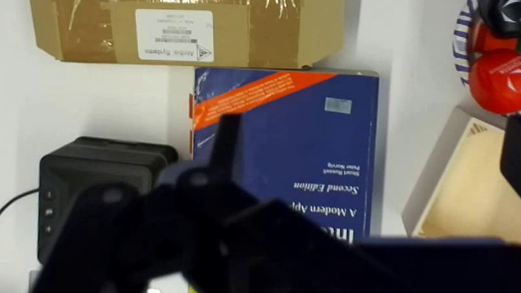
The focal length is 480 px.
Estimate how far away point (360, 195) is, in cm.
48.8
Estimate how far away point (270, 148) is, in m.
0.49
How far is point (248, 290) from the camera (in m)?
0.10
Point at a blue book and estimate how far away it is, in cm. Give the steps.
Location: (308, 109)
Edge pixels: (192, 147), (374, 158)
Span in pixels = sqrt((374 - 192)**2 + (158 - 147)**2) = 182 px
Actual span ~ 18.7 cm
Depth = focal length * actual span / span in pixels = 480 * 18.7 / 182 = 49.3 cm
